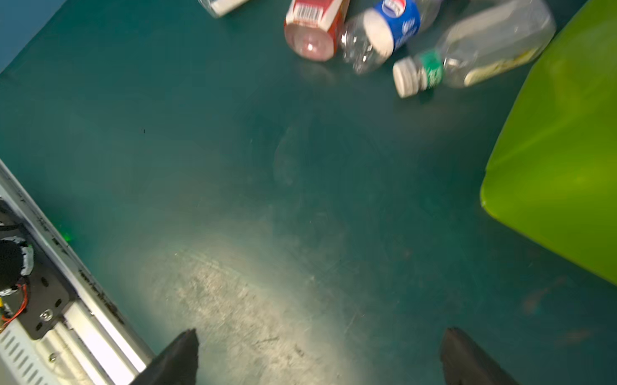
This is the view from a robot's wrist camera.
Q1. Is the surface at <487, 189> or the surface at <576, 152> the nearer one?
A1. the surface at <576, 152>

Q2. From this vantage point, how far off is the surface at <263, 225>?
A2. around 14.3 in

Q3. What's the difference between how far the surface at <239, 253> is and how far the surface at <601, 100> is from the camera?
A3. around 7.8 in

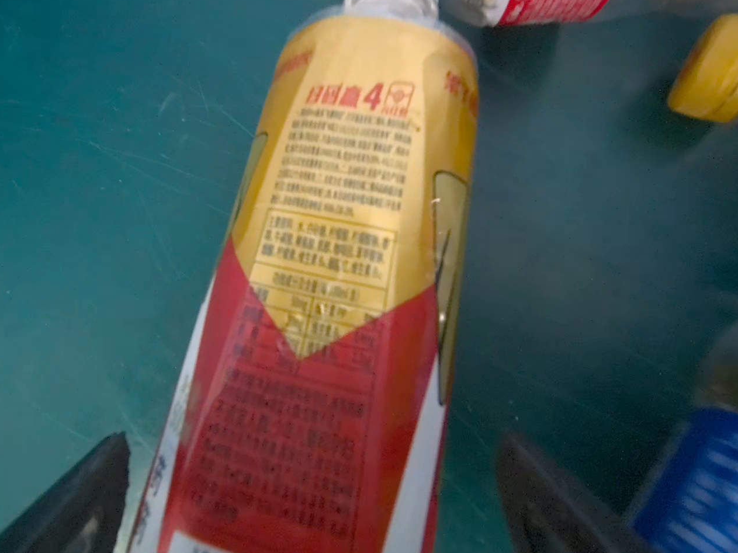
Q4. Is the surface at <186, 329> or the surface at <327, 150> the nearer one?
A4. the surface at <327, 150>

Q5. From this vantage point, how far off is the surface at <79, 156>?
A5. around 6.2 in

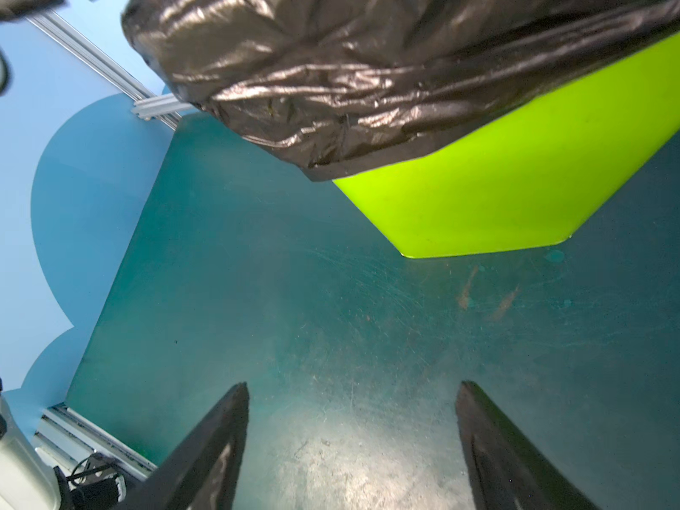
Q6. Is the surface at <359, 492> or the surface at <224, 160> the nearer one?
A6. the surface at <359, 492>

Q7. From this vantage point, how far off is the surface at <621, 232>?
A7. around 13.0 in

